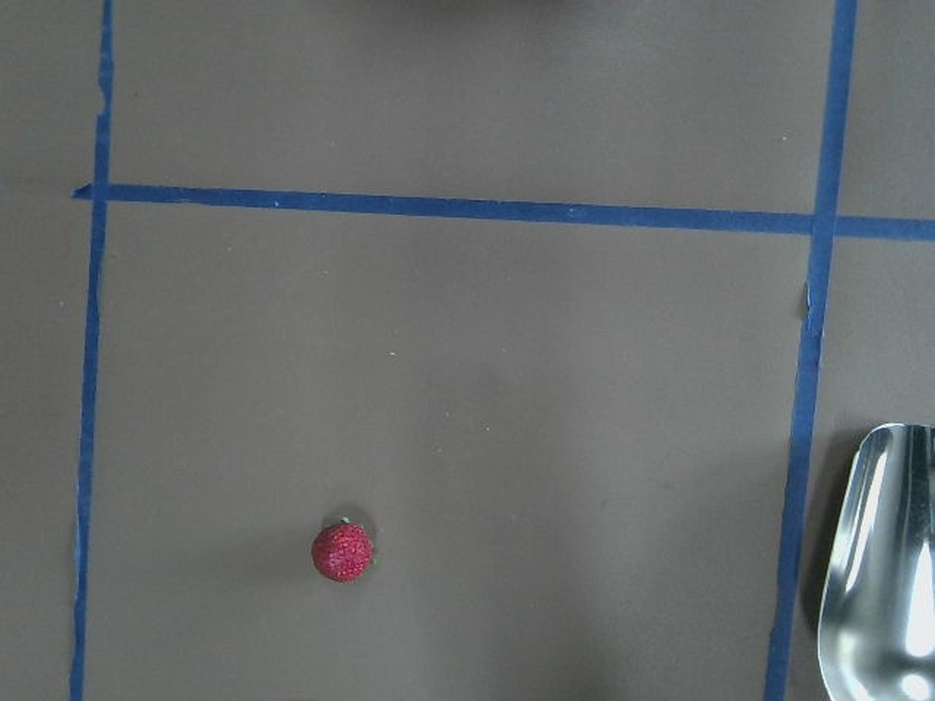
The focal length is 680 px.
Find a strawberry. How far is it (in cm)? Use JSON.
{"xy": [342, 548], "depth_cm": 36.0}
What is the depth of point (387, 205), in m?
0.37
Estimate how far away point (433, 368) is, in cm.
37.0
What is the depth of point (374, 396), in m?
0.38
